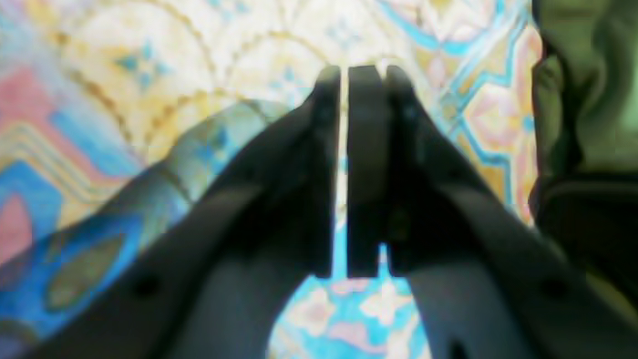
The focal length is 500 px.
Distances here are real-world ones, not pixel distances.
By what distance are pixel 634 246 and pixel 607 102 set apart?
61mm

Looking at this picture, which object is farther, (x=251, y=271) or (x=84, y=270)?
(x=84, y=270)

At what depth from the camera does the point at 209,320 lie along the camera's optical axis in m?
0.069

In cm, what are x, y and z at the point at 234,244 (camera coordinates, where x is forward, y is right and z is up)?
(7.5, -1.2, -0.9)

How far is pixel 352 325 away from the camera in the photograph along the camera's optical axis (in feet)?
0.521

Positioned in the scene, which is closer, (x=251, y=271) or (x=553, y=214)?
(x=251, y=271)

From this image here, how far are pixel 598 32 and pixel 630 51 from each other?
0.053 ft

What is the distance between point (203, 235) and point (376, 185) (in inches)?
1.44

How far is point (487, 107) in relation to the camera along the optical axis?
19.2cm

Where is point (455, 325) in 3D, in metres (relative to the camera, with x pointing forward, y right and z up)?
(0.080, 0.022, -0.023)

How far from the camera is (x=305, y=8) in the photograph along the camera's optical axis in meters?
0.147

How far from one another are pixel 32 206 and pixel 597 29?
0.218 m

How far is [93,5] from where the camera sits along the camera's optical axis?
117 millimetres

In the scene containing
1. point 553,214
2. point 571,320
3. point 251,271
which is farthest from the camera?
point 553,214

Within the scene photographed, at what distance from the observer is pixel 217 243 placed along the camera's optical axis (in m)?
0.073

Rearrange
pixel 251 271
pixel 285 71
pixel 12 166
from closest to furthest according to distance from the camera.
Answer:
pixel 251 271 < pixel 12 166 < pixel 285 71

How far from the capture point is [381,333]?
0.542ft

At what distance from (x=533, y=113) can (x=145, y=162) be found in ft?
0.537

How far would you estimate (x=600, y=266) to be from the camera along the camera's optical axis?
0.622 feet

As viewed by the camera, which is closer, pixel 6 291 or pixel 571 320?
pixel 571 320

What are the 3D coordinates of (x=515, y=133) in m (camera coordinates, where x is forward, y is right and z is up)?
(0.201, 0.083, 0.019)

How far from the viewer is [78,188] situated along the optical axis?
0.382 ft

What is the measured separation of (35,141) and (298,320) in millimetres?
82
